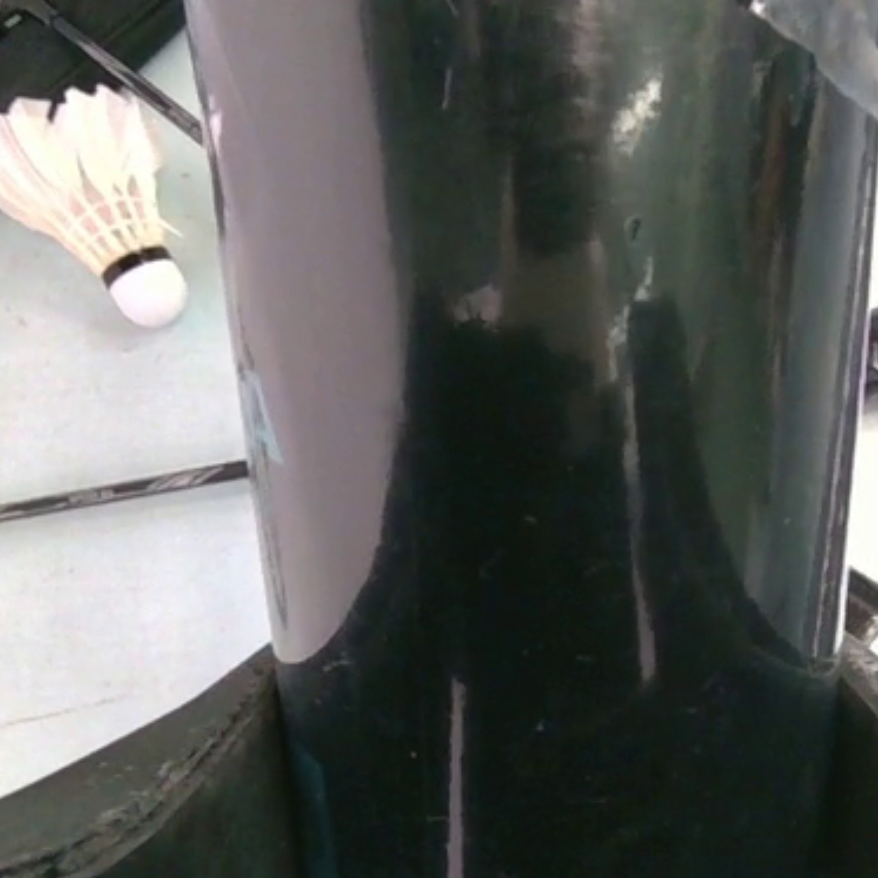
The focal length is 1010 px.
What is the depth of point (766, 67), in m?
0.070
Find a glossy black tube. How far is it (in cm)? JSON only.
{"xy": [544, 163], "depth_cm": 6.9}
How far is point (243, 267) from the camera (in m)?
0.085
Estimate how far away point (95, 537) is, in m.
0.391
